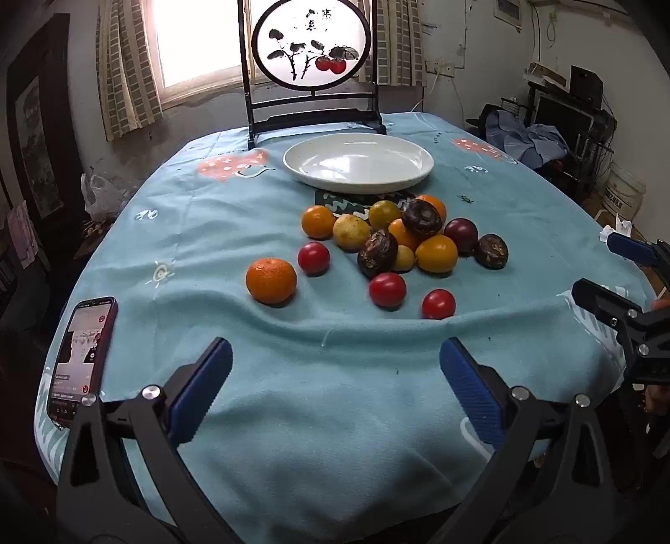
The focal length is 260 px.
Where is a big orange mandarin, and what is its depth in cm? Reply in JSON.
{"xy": [271, 278], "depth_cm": 20.7}
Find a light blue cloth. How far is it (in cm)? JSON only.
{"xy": [331, 433], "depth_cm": 13.0}
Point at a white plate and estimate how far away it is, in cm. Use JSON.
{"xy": [352, 163], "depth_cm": 44.3}
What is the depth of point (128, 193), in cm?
98.2
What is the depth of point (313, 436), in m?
0.13
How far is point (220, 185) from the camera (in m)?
0.41
